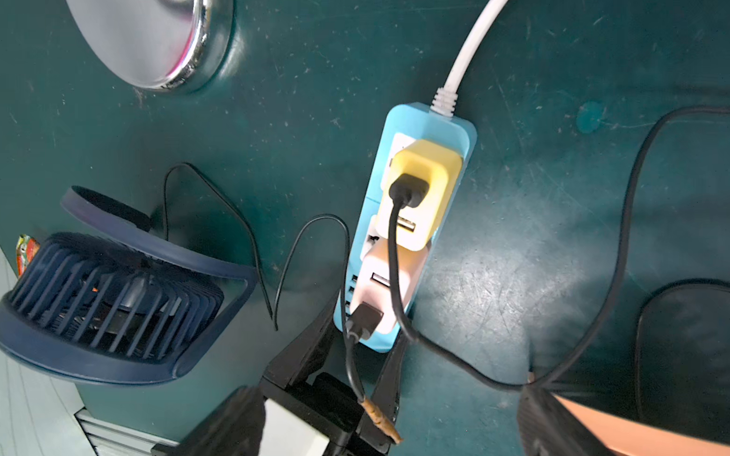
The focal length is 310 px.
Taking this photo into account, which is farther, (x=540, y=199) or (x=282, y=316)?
(x=282, y=316)

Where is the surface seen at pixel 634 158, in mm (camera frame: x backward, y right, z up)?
(-163, 145, 35)

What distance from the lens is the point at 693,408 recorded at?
0.186m

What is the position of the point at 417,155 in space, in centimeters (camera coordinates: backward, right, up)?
(-13.7, 2.3, 3.0)

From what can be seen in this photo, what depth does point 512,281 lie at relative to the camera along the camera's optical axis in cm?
20.7

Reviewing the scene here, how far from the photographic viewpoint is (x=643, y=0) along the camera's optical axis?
0.475ft

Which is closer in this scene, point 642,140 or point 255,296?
point 642,140

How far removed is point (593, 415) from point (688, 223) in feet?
0.369

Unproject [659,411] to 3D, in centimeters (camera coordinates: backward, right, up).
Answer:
(-19.4, 19.0, -11.1)

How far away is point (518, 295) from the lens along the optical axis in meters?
0.208

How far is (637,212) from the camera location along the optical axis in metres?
0.169

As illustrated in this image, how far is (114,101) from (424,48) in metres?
0.291

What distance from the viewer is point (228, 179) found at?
0.906 ft

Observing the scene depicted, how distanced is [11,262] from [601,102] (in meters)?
0.719

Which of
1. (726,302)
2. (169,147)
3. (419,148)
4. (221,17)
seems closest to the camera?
(419,148)

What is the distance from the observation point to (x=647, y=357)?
0.188 metres

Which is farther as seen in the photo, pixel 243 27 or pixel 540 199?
pixel 243 27

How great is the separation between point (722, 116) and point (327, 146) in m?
0.218

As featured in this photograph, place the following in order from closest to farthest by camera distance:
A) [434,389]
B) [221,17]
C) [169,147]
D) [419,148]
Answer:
[419,148] → [221,17] → [434,389] → [169,147]

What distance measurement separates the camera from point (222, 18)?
22.3 cm

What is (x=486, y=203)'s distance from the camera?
20.0 cm

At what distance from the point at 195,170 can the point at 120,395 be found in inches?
15.93

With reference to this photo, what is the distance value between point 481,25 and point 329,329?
0.671 ft
